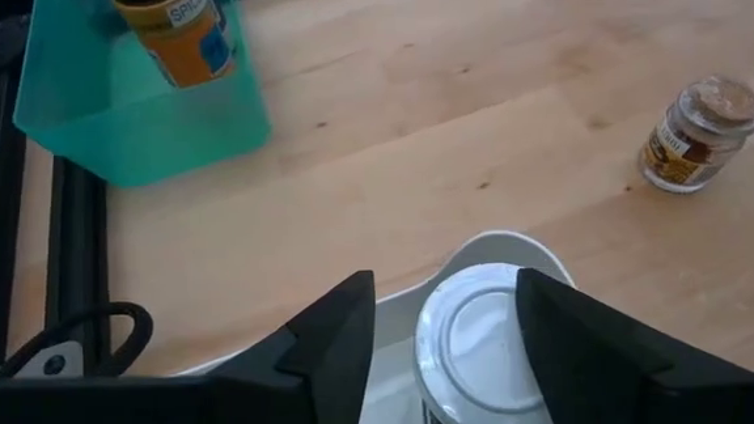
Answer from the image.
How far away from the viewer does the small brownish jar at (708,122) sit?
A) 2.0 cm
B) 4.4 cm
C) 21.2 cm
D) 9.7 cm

C)

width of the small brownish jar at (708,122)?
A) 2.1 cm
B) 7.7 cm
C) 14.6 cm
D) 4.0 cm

D)

